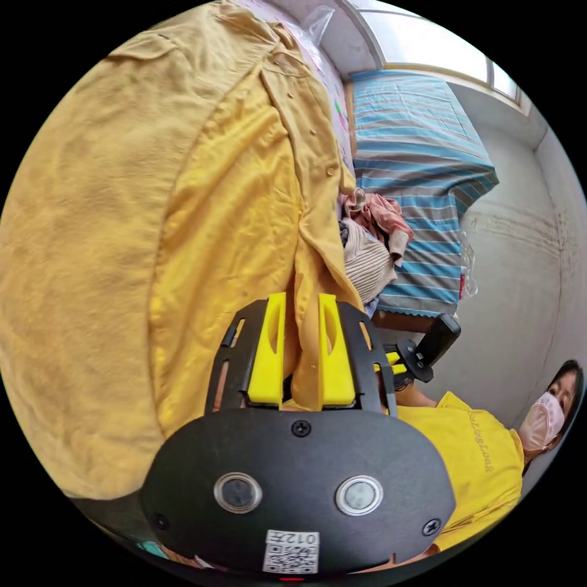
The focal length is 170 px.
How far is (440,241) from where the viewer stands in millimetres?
705

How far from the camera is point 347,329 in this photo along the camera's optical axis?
0.295 feet

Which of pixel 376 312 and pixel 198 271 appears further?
pixel 376 312

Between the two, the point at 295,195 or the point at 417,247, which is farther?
the point at 417,247

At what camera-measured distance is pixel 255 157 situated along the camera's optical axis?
0.209 metres

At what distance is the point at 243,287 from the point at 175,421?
0.189m

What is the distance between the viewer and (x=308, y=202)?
0.329 m

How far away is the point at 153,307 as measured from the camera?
0.122 m

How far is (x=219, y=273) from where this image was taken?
0.200 metres

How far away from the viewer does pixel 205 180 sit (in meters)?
0.150

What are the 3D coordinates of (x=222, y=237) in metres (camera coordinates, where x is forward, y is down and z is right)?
(0.194, -0.075, -0.090)

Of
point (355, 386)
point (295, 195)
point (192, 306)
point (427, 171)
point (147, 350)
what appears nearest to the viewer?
point (355, 386)

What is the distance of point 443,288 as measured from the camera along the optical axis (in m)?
0.740

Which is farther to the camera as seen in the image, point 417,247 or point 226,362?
point 417,247

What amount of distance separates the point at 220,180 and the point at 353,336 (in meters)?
0.222

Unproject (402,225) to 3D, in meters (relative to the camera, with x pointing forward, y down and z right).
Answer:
(0.557, -0.282, 0.413)

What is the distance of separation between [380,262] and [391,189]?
1.923ft

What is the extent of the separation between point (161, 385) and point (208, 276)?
0.429 ft

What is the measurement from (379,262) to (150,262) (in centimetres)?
62.3

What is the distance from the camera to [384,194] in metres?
0.807

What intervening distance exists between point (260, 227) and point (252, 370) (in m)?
0.224

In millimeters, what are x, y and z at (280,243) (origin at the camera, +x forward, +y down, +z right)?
(276, -90, -25)

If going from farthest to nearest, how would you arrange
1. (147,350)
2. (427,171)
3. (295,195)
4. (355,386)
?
(427,171), (295,195), (147,350), (355,386)
